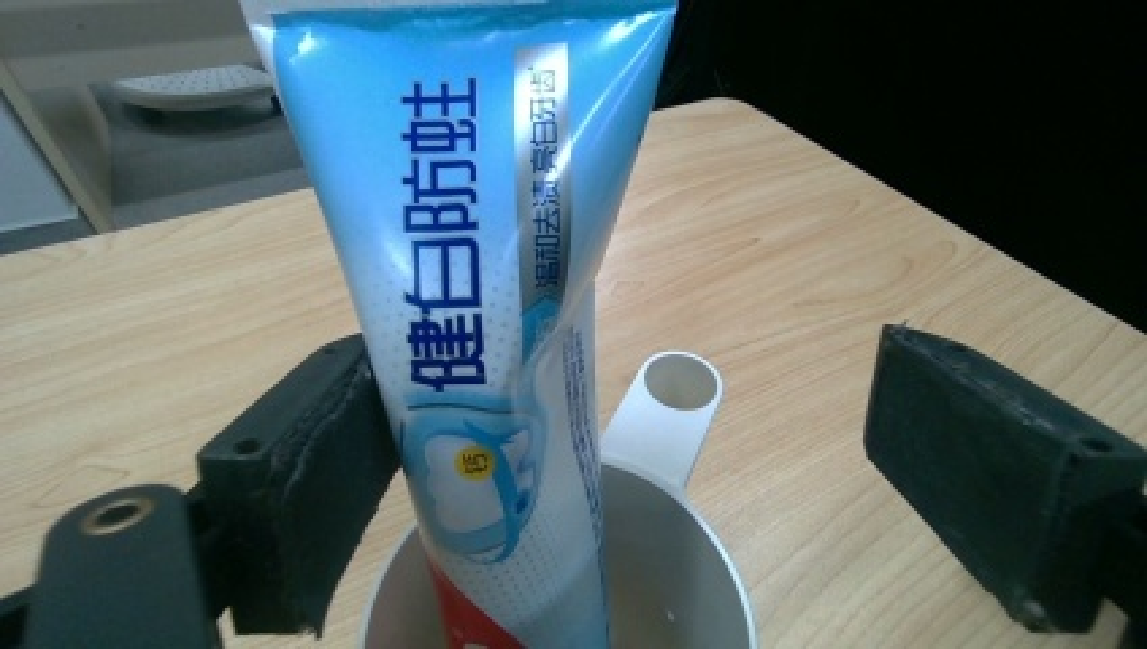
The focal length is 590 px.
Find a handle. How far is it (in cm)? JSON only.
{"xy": [664, 417], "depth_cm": 14.3}
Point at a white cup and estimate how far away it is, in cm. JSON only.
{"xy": [680, 598], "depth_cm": 13.9}
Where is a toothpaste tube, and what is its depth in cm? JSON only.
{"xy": [466, 106], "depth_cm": 6.5}
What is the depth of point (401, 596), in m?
0.122
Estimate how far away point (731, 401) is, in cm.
27.6
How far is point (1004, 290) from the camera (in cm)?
34.3
